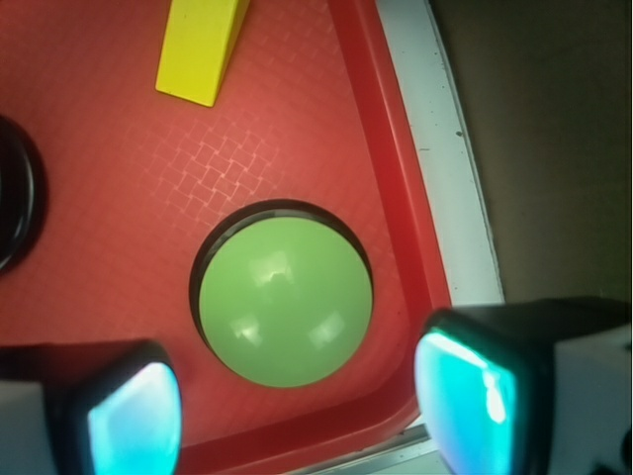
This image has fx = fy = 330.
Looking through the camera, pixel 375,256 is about 16.7 cm away.
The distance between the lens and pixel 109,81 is 15.0 cm.
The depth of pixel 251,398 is 16.4 cm.
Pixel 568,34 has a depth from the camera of 10.9 cm.
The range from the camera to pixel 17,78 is 14.3 cm.
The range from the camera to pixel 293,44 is 15.9 cm.
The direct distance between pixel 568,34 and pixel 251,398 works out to 21.0 cm.
